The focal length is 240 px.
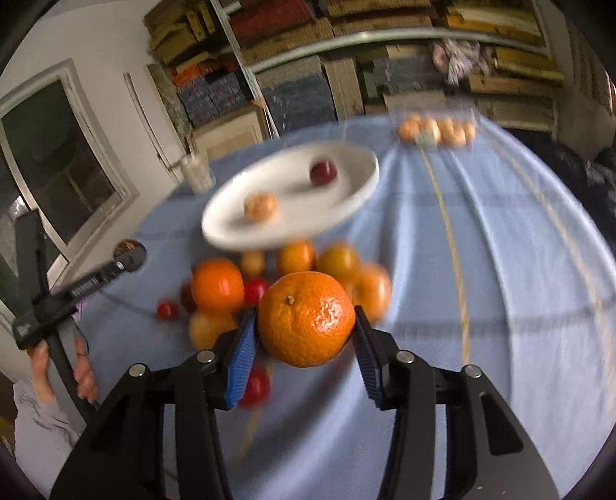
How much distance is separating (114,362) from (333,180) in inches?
15.61

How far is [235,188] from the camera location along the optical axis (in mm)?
381

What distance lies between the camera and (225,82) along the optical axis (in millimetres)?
1179

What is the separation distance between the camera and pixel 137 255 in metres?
0.21

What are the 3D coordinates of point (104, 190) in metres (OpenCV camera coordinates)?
(-1.233, -0.388, 1.040)

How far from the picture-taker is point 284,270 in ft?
0.67

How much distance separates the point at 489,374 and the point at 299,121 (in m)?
1.45

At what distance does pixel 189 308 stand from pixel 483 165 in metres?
0.43

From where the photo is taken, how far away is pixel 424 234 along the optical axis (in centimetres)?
21.4

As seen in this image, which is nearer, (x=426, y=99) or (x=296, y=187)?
(x=296, y=187)

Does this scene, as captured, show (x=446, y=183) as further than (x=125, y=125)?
No

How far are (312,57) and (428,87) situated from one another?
2.096ft

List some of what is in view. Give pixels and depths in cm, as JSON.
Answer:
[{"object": "orange", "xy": [305, 317], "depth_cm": 9.5}]

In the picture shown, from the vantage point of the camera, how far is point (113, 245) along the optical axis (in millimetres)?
1004

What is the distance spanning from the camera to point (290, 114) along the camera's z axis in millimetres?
1230

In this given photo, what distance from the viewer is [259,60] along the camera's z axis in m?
0.99

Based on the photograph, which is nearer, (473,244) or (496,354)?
(496,354)

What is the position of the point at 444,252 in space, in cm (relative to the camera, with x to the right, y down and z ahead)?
(12.9, 0.0, 19.1)
